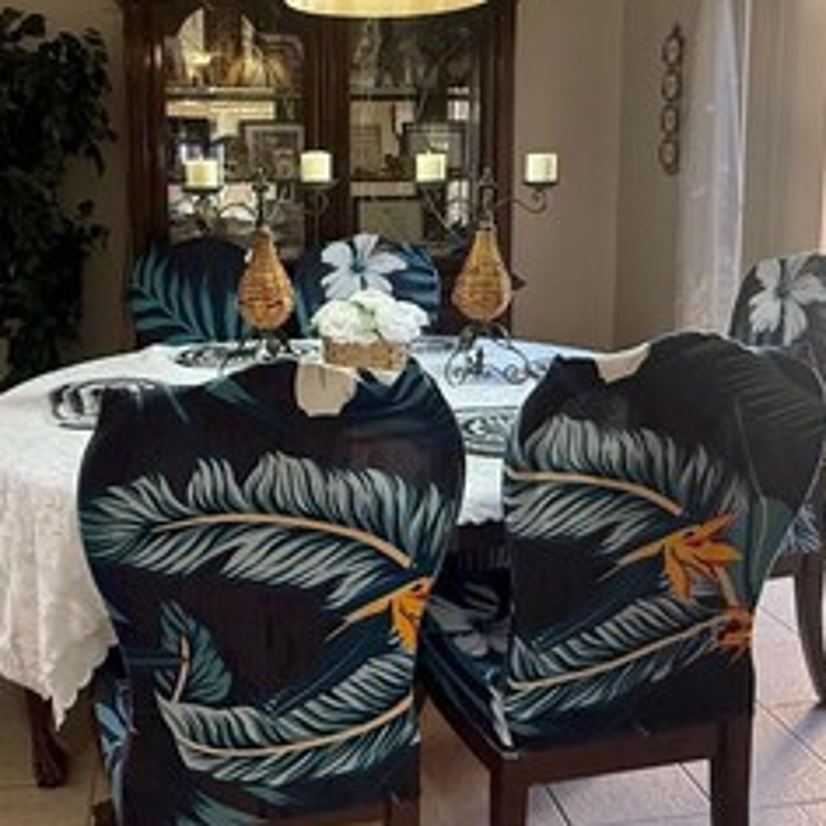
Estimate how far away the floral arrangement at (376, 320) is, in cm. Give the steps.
Opposite edges: (314, 314), (426, 319)
True size ~ 22.0 cm
Size in the image = sqrt((426 - 314)**2 + (319 - 314)**2) = 112 px
Focal length ~ 930 px
Distance from the camera = focal length * true size / size in the image = 930 * 22.0 / 112 = 182.7 cm
